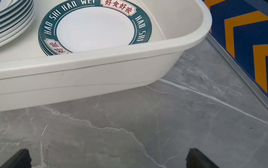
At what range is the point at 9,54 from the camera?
0.222 metres

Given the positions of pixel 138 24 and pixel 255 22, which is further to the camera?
pixel 255 22

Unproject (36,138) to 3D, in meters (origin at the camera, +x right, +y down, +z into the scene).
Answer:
(-0.108, 0.056, 0.168)

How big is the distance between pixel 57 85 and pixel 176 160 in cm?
14.2

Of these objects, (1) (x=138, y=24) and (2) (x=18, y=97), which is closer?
(2) (x=18, y=97)

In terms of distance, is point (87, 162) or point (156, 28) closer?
point (87, 162)

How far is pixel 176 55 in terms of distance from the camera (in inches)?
6.90

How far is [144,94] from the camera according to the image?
0.226m

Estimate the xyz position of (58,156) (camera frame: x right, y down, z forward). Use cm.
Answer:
(-7.9, 7.0, 16.3)

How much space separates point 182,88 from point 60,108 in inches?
6.62

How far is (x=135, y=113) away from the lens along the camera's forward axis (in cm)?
20.7

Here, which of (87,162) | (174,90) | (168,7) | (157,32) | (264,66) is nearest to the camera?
(87,162)

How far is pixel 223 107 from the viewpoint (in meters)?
0.235

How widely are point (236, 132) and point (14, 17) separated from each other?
0.326 metres

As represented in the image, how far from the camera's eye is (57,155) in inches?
6.42

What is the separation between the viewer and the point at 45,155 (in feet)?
0.527

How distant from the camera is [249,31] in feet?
1.093

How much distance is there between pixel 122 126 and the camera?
195 millimetres

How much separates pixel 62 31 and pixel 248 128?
0.286 m

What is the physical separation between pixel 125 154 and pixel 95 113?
0.056 meters

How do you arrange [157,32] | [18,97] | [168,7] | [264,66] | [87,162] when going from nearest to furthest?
[18,97]
[87,162]
[168,7]
[157,32]
[264,66]

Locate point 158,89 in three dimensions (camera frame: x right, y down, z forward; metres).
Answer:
(0.031, 0.006, 0.234)

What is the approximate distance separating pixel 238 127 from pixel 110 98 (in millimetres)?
156
